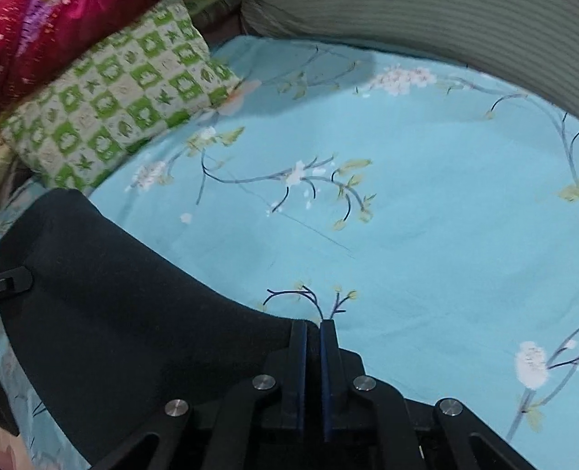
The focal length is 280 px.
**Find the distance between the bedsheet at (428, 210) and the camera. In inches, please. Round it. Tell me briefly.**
Approximately 8 in.

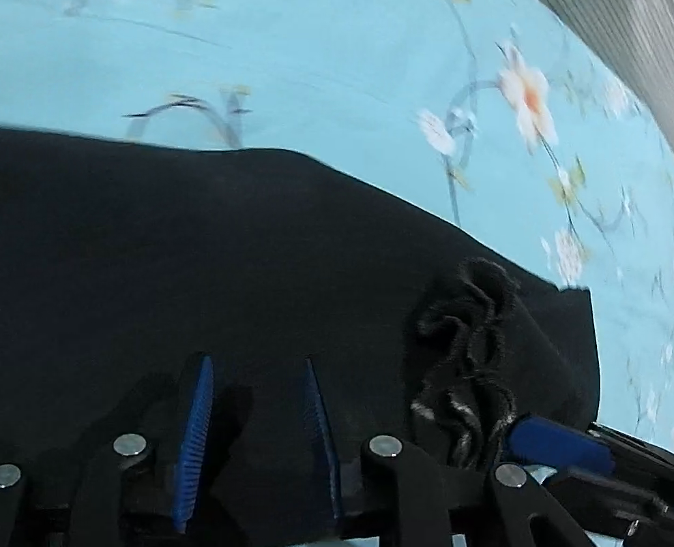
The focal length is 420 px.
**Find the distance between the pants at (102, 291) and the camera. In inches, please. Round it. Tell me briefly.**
Approximately 5 in.

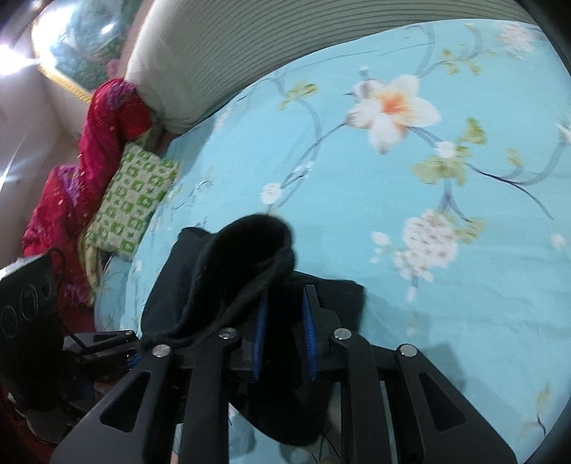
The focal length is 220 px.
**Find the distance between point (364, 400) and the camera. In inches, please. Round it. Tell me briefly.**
Approximately 2 in.

